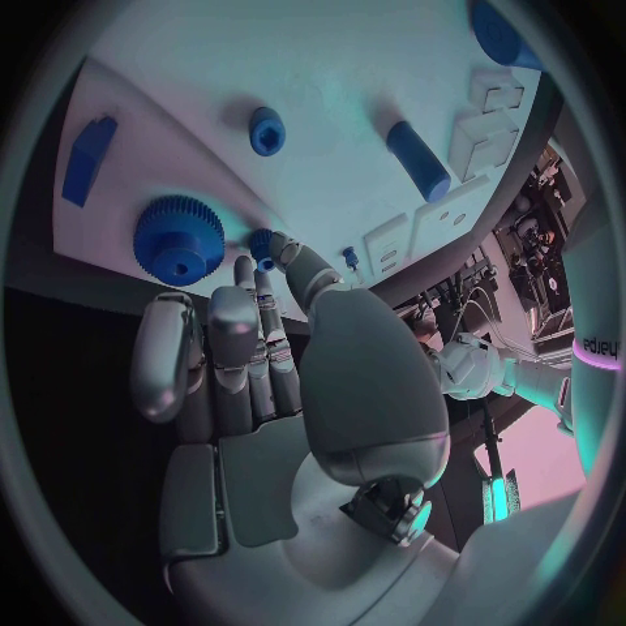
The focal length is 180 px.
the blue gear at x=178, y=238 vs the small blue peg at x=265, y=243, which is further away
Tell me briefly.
The small blue peg, it's more distant.
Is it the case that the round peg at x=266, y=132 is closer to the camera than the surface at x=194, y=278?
yes
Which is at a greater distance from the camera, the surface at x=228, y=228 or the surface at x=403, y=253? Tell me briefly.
The surface at x=403, y=253, by depth.
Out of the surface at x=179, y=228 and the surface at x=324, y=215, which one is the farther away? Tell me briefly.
Farther: the surface at x=324, y=215
